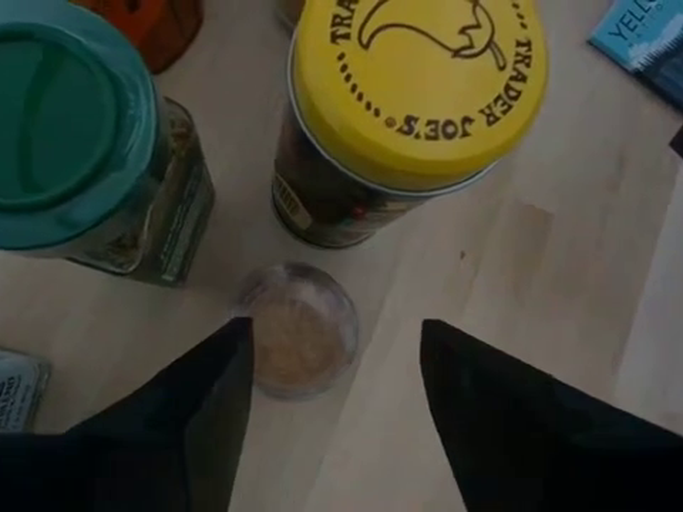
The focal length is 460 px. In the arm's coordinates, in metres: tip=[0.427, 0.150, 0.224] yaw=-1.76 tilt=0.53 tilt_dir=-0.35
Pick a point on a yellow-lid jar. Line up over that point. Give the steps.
Yellow-lid jar: at (417, 73)
Spot straight below the gripper: (285, 340)
Error right in the image ≈ 0.008 m
Error up in the image ≈ 0.046 m
Image right, in the arm's axes = (cos(yaw), sin(yaw)) = (cos(-1.76), sin(-1.76)) = (-0.188, -0.982)
Image up, in the arm's axes = (-sin(yaw), cos(yaw)) = (0.982, -0.188)
Move = error right × image right + error up × image up = 0.008 × (-0.188, -0.982) + 0.046 × (0.982, -0.188) = (0.044, -0.017) m
New position = tip + move = (0.427, 0.150) + (0.044, -0.017) = (0.471, 0.133) m
Distance to move = √(0.044² + (-0.017)²) = 0.047 m
Already lined up (within 0.02 m)? 0.047 ≥ 0.02, so no
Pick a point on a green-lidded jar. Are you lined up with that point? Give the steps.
Green-lidded jar: at (41, 150)
Spot straight below the gripper: (285, 340)
Error right in the image ≈ -0.057 m
Error up in the image ≈ 0.033 m
Image right, in the arm's axes = (cos(yaw), sin(yaw)) = (cos(-1.76), sin(-1.76)) = (-0.188, -0.982)
Image up, in the arm's axes = (-sin(yaw), cos(yaw)) = (0.982, -0.188)
Move = error right × image right + error up × image up = -0.057 × (-0.188, -0.982) + 0.033 × (0.982, -0.188) = (0.043, 0.050) m
New position = tip + move = (0.427, 0.150) + (0.043, 0.050) = (0.470, 0.200) m
Distance to move = √(0.043² + 0.050²) = 0.066 m
Lined up (within 0.02 m)? 0.066 ≥ 0.02, so no
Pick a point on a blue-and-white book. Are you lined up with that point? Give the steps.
Blue-and-white book: at (678, 40)
Spot straight below the gripper: (285, 340)
Error right in the image ≈ 0.319 m
Error up in the image ≈ 0.237 m
Image right, in the arm's axes = (cos(yaw), sin(yaw)) = (cos(-1.76), sin(-1.76)) = (-0.188, -0.982)
Image up, in the arm's axes = (-sin(yaw), cos(yaw)) = (0.982, -0.188)
Move = error right × image right + error up × image up = 0.319 × (-0.188, -0.982) + 0.237 × (0.982, -0.188) = (0.173, -0.358) m
New position = tip + move = (0.427, 0.150) + (0.173, -0.358) = (0.600, -0.208) m
Distance to move = √(0.173² + (-0.358)²) = 0.398 m
Lined up (within 0.02 m)? 0.398 ≥ 0.02, so no
